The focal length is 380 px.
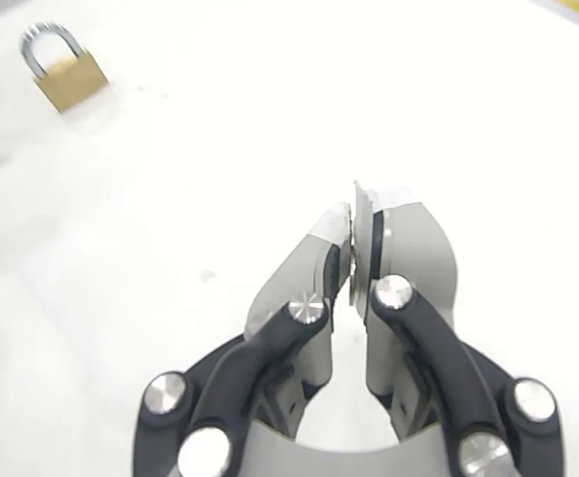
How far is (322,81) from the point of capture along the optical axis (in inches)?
11.88

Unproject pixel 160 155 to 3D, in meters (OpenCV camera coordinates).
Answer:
(-0.091, -0.060, 0.278)

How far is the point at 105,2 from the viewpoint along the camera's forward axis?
14.84 inches

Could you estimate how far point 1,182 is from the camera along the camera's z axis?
281 mm

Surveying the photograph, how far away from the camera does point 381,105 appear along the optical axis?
28.4 centimetres

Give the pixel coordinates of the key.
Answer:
[353, 282]

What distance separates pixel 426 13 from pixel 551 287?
0.280m

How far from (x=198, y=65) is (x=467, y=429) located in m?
0.333

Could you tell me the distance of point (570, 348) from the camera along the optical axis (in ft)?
0.640

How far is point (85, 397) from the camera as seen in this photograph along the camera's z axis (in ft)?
0.694

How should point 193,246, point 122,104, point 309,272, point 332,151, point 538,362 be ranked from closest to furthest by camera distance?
point 309,272 → point 538,362 → point 193,246 → point 332,151 → point 122,104

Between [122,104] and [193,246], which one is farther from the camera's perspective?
[122,104]

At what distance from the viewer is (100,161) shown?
0.281m

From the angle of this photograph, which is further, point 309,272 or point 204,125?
point 204,125

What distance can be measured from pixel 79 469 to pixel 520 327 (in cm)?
24.0

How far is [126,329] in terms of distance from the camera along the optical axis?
224 millimetres

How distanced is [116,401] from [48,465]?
43 millimetres

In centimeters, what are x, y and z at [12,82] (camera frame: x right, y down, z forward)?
(-24.0, -13.5, 33.0)
